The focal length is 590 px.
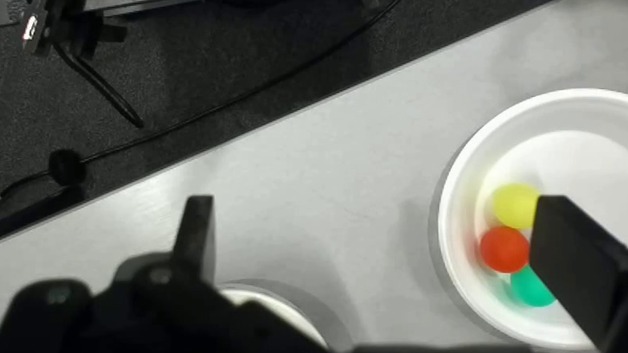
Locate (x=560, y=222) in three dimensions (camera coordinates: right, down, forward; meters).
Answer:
(0.059, 0.011, 0.151)

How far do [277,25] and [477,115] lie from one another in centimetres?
79.9

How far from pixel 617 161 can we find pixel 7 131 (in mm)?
1214

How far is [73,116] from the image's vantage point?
4.176 ft

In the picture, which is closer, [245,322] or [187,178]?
[245,322]

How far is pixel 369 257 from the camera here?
54.8 centimetres

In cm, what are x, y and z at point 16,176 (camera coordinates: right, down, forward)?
(-68.5, 0.2, 130.0)

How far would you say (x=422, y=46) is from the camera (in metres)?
1.275

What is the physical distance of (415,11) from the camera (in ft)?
4.125

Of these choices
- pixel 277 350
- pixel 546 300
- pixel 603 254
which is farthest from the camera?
pixel 546 300

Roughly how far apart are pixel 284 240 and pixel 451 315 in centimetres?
16.8

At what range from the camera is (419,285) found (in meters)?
0.554

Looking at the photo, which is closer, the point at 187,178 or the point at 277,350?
the point at 277,350

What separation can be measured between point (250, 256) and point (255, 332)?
0.456 m

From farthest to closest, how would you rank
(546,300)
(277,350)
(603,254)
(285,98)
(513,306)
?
(285,98) > (513,306) > (546,300) > (603,254) > (277,350)

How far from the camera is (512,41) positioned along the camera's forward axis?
0.512 m

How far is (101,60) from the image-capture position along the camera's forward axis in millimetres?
1246

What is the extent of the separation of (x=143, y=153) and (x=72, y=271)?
788mm

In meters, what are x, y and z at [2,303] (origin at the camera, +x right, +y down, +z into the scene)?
(-0.299, 0.122, 0.546)

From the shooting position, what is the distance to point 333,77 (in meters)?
1.280

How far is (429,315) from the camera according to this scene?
0.560 meters

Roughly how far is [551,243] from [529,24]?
1.315 ft

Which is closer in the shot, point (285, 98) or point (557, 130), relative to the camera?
point (557, 130)
